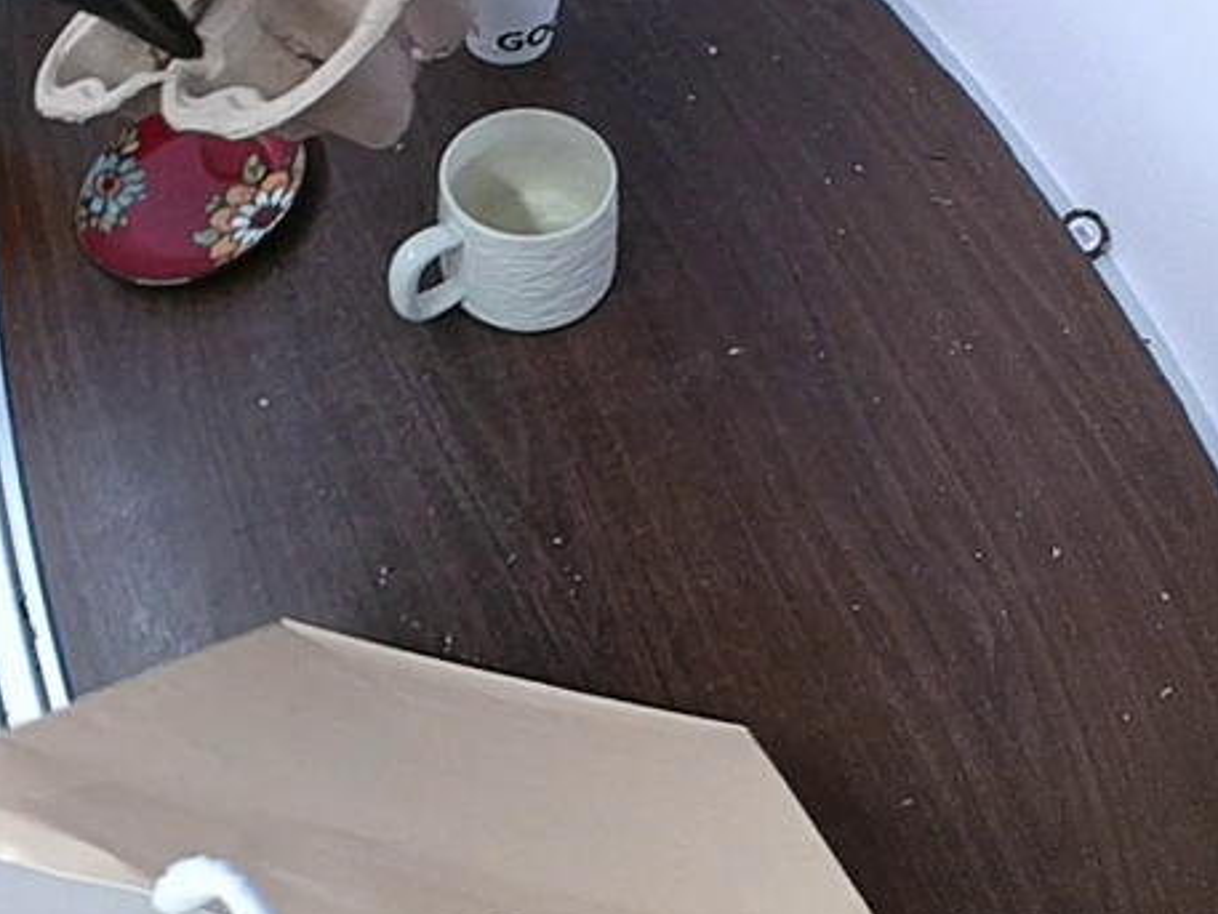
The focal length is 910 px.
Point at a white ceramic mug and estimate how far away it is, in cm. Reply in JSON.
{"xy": [518, 243], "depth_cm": 43.1}
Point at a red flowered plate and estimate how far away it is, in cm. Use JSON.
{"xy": [174, 203], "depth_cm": 53.4}
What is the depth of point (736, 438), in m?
0.484
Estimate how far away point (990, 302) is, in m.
0.515
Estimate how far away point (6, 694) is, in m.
0.437
